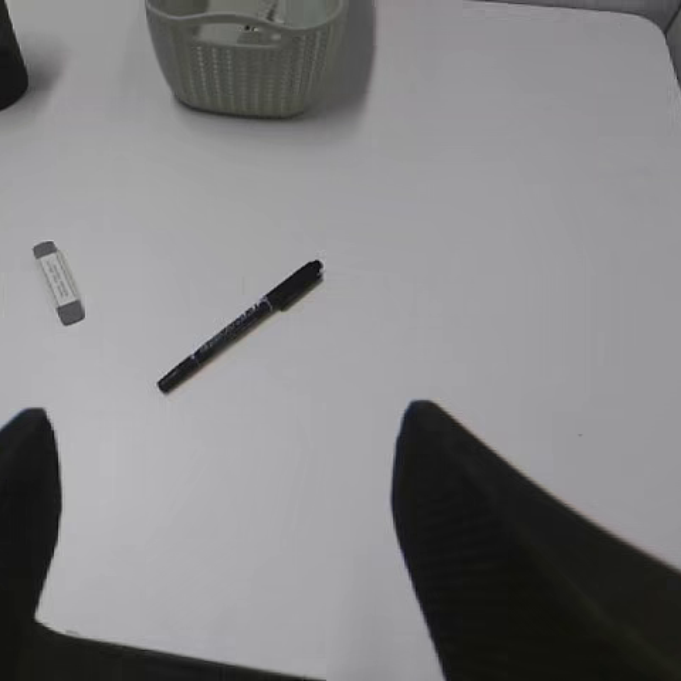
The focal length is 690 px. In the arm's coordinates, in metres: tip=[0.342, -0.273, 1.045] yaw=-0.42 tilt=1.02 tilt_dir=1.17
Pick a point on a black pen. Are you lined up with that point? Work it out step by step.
Black pen: at (278, 301)
Going straight down, the gripper lands at: (250, 672)
Offset right in the picture ≈ 0.026 m
Offset up in the picture ≈ 0.211 m
Picture right, in the arm's axes = (cos(yaw), sin(yaw)) = (cos(-0.42), sin(-0.42)) = (0.913, -0.408)
Picture up, in the arm's axes = (-sin(yaw), cos(yaw)) = (0.408, 0.913)
Move = offset right × picture right + offset up × picture up = 0.026 × (0.913, -0.408) + 0.211 × (0.408, 0.913) = (0.110, 0.182) m
New position = tip + move = (0.342, -0.273) + (0.110, 0.182) = (0.452, -0.091) m
Length of the move = √(0.110² + 0.182²) = 0.213 m
Lined up (within 0.02 m)? 0.213 ≥ 0.02, so no
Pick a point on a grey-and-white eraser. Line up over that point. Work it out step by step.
Grey-and-white eraser: at (51, 258)
Going straight down, the gripper lands at: (250, 672)
Offset right in the picture ≈ -0.124 m
Offset up in the picture ≈ 0.249 m
Picture right, in the arm's axes = (cos(yaw), sin(yaw)) = (cos(-0.42), sin(-0.42)) = (0.913, -0.408)
Picture up, in the arm's axes = (-sin(yaw), cos(yaw)) = (0.408, 0.913)
Move = offset right × picture right + offset up × picture up = -0.124 × (0.913, -0.408) + 0.249 × (0.408, 0.913) = (-0.012, 0.278) m
New position = tip + move = (0.342, -0.273) + (-0.012, 0.278) = (0.330, 0.005) m
Length of the move = √((-0.012)² + 0.278²) = 0.278 m
Already lined up (within 0.02 m)? 0.278 ≥ 0.02, so no
